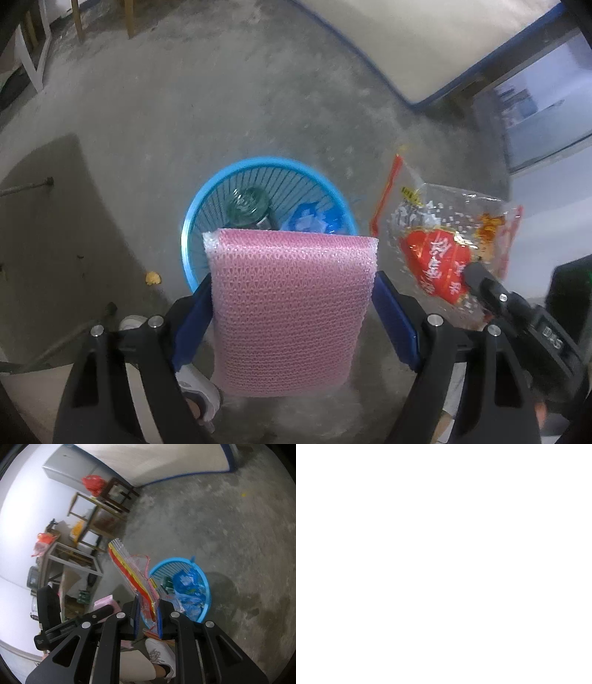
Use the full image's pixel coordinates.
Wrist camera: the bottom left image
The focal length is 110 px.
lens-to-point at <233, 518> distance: 382 mm
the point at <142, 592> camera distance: 112 mm
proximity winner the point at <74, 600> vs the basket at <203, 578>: the basket at <203, 578>
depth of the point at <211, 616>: 353 mm
